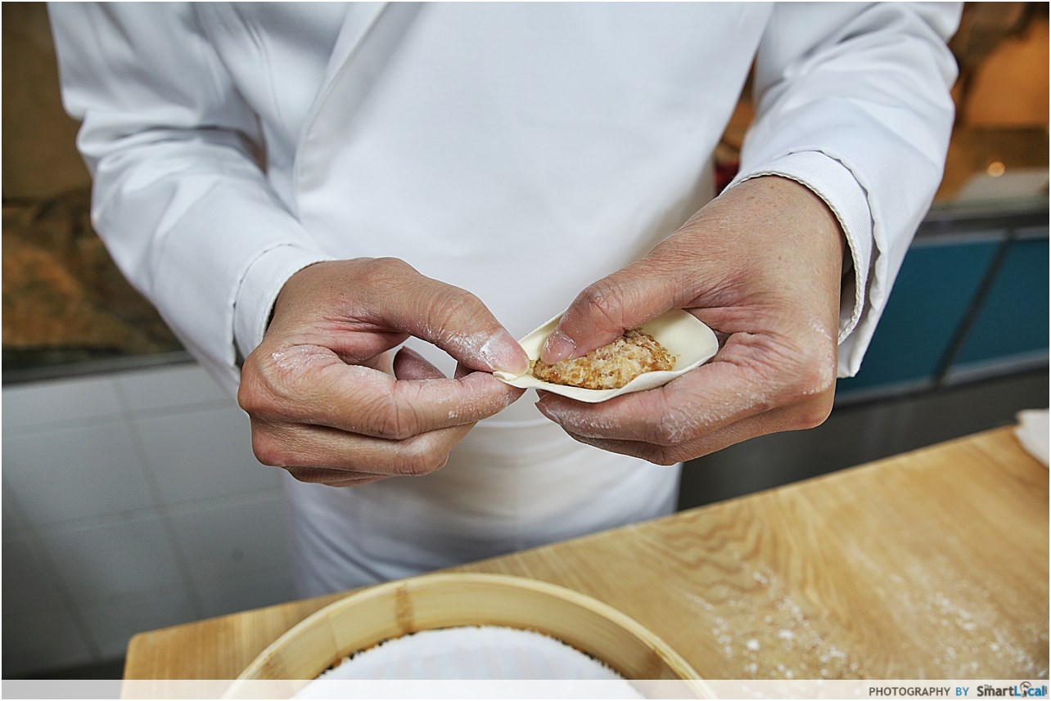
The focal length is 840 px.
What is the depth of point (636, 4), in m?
0.32
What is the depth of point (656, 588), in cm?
37.2
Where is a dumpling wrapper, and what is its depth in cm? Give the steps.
Location: (661, 328)
Edge pixels: (499, 379), (716, 340)
Apparent size = √((716 − 499)² + (379 − 340)²) = 220 px
True size ≈ 8.0 cm
Depth = focal length × true size ÷ apparent size = 840 × 8.0 ÷ 220 = 30.5 cm
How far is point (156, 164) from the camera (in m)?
0.37
